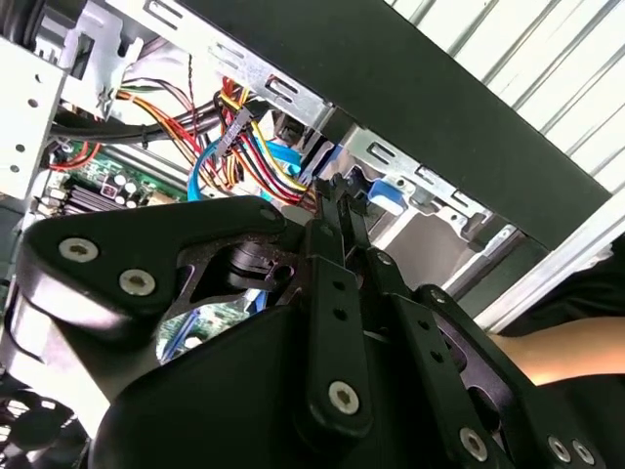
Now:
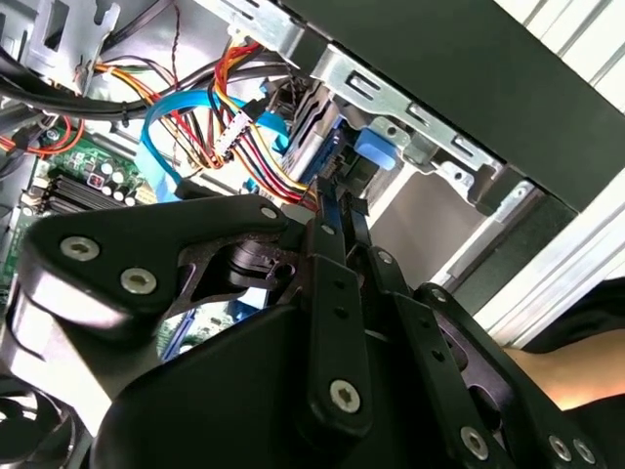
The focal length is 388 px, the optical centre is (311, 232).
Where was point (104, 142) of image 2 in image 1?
[117, 153]
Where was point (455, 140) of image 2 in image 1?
[454, 194]
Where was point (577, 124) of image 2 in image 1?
[554, 184]
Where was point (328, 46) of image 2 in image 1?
[354, 123]
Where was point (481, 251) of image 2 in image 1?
[470, 279]
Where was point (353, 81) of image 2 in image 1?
[373, 150]
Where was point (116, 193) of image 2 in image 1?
[129, 202]
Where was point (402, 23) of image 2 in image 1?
[417, 109]
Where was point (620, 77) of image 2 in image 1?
[594, 100]
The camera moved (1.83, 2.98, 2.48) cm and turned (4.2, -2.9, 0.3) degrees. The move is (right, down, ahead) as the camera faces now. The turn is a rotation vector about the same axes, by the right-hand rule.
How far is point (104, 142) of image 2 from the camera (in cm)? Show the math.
Same point in image 1: (117, 153)
Lens distortion: small
With the camera's turn undone = (117, 153) rotated by (-4.2, 2.9, -0.3) degrees = (143, 185)
Parallax in y = 185 - 142 = 43 px
Pixels from centre = 185 - 232 = -47 px
Depth = (focal length × move down - pixels from centre × move ahead) / parallax = (388 × 2.98 - (-47) × 2.48) / 43 = (1156.24 - (-116.56)) / 43 = 1272.8 / 43 = 29.6 cm
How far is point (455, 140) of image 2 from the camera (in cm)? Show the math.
Same point in image 1: (454, 194)
Lens distortion: small
With the camera's turn undone = (454, 194) rotated by (-4.2, 2.9, -0.3) degrees = (476, 221)
Parallax in y = 221 - 140 = 81 px
Pixels from centre = 221 - 232 = -11 px
Depth = (focal length × move down - pixels from centre × move ahead) / parallax = (388 × 2.98 - (-11) × 2.48) / 81 = (1156.24 - (-27.28)) / 81 = 1183.52 / 81 = 14.6 cm
